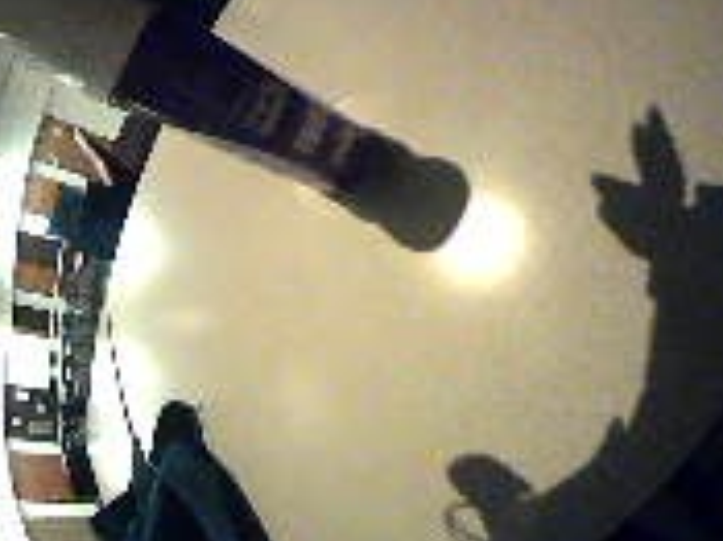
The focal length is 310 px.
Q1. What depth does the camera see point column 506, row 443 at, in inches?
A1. Approximately 5.0 inches.

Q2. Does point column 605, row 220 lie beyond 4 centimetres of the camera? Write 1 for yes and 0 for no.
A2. 1

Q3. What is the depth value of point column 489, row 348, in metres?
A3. Depth: 0.137 metres.

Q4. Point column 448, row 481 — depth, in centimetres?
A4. 14.1 centimetres or so.

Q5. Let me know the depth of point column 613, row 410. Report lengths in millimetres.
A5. Around 101 millimetres.

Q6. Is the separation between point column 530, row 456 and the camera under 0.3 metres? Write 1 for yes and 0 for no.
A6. 1

